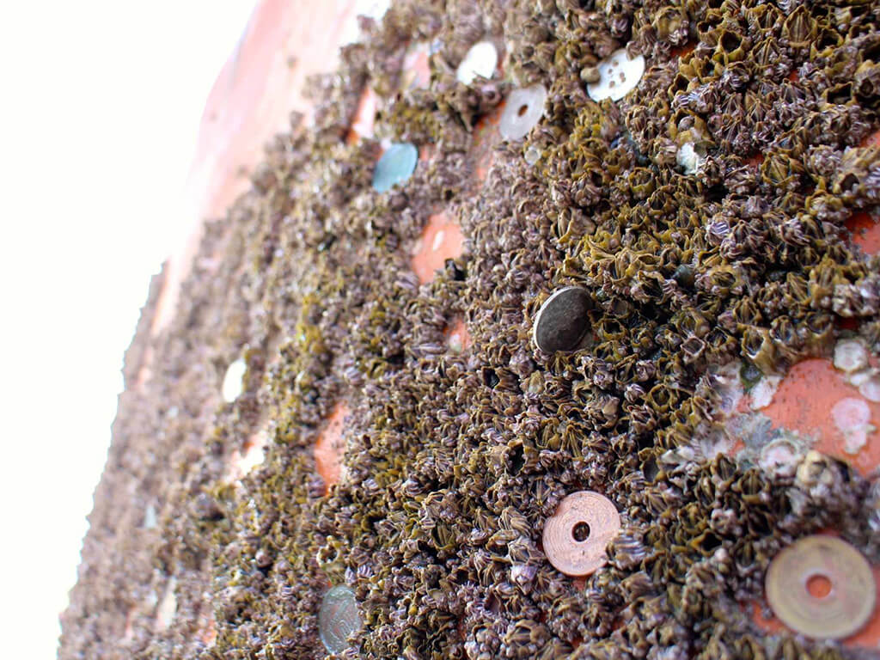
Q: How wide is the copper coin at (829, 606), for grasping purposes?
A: 0.9 inches
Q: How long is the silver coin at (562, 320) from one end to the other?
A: 0.8 inches
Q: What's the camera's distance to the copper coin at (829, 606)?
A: 8.3 inches
